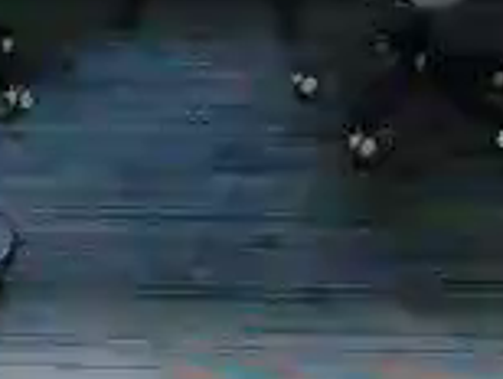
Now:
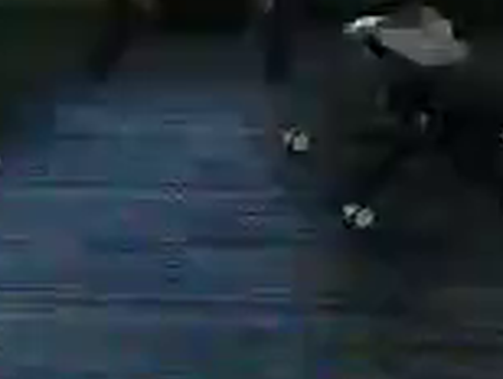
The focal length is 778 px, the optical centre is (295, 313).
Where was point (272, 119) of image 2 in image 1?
[282, 64]
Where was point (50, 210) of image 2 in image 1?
[81, 142]
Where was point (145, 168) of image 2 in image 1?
[165, 107]
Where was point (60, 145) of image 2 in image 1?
[87, 87]
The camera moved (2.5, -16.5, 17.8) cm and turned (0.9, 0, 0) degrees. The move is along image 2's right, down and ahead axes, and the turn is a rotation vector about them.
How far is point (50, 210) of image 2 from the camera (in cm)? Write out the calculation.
In image 1: (81, 142)
Lens distortion: small
With the camera's turn undone = (81, 142) rotated by (-0.9, 0, 0) degrees = (82, 155)
Shift in y = 155 - 210 = -55 px
Pixels from centre = 155 - 313 = -158 px
Depth = (focal length * move down - pixels from centre * move ahead) / shift = (778 * (-16.5) - (-158) * 17.8) / (-55) = (-12837 - (-2812.4)) / (-55) = -10024.6 / (-55) = 182.3 cm
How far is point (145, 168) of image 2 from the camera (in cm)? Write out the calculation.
In image 1: (165, 107)
Lens distortion: small
With the camera's turn undone = (165, 107) rotated by (-0.9, 0, 0) degrees = (166, 120)
Shift in y = 120 - 168 = -48 px
Pixels from centre = 120 - 313 = -193 px
Depth = (focal length * move down - pixels from centre * move ahead) / shift = (778 * (-16.5) - (-193) * 17.8) / (-48) = (-12837 - (-3435.4)) / (-48) = -9401.6 / (-48) = 195.9 cm
